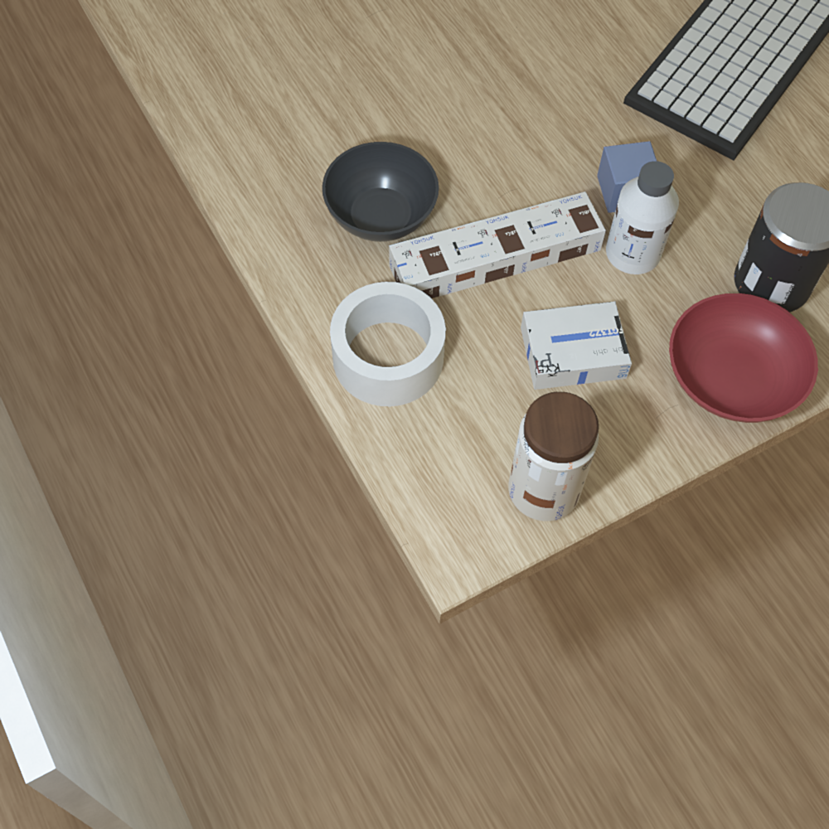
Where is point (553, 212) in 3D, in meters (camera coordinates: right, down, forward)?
(0.132, -0.192, 1.125)

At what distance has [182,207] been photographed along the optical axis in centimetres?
204.9

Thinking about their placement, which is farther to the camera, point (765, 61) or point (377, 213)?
point (765, 61)

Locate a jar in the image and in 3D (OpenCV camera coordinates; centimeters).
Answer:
[553, 455], at (10.6, 3.1, 90.3)

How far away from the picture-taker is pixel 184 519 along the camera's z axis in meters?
1.780

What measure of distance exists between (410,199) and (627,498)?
368mm

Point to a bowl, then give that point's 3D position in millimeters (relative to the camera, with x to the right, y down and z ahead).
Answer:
[743,357], at (302, -52, 1088)

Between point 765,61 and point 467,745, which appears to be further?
point 467,745

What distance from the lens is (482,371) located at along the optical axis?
1.082 meters

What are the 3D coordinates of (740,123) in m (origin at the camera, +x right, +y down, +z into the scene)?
(0.331, -0.296, 1.202)

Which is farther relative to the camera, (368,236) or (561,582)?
(561,582)

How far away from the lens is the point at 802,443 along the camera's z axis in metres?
1.854

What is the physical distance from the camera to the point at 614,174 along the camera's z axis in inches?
44.54

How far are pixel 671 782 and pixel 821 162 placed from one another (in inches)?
34.01

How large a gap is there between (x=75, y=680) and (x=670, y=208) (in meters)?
0.694

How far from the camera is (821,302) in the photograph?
1.122 m

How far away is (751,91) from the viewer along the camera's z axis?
4.022ft

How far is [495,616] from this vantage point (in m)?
1.716

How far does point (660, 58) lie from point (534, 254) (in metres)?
0.300
